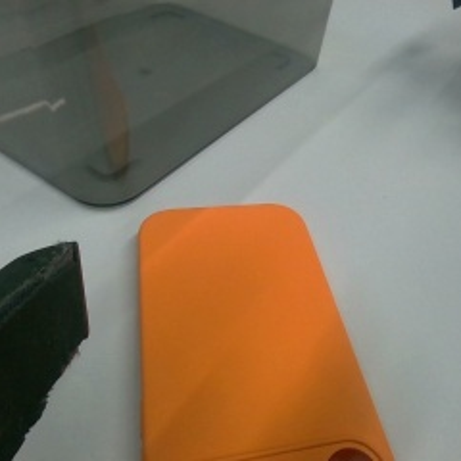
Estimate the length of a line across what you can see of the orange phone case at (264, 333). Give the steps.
Physical span ≈ 7.4 cm
Opposite edges: (142, 336), (344, 332)
Span in the image = √((344 − 142)² + (336 − 332)²) = 202 px
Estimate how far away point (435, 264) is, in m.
0.202
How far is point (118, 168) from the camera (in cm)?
18.6
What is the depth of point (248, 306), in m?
0.160
